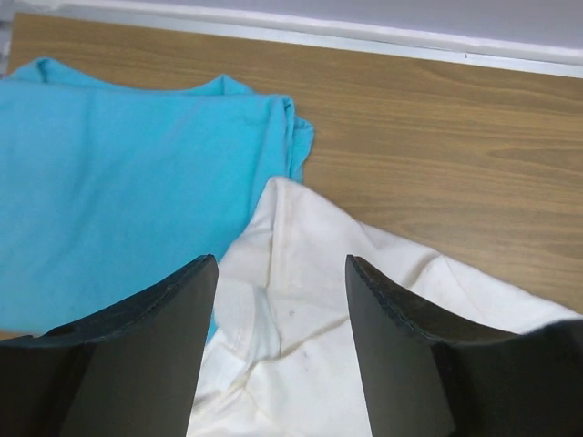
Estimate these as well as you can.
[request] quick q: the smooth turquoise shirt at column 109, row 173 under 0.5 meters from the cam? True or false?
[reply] true
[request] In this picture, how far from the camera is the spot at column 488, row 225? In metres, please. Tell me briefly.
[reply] Roughly 0.288 meters.
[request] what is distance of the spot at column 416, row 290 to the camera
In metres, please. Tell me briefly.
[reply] Depth: 0.277 meters.
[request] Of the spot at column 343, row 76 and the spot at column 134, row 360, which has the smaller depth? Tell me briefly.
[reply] the spot at column 134, row 360
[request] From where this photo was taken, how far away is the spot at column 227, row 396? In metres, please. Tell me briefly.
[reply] I'd say 0.278 meters.
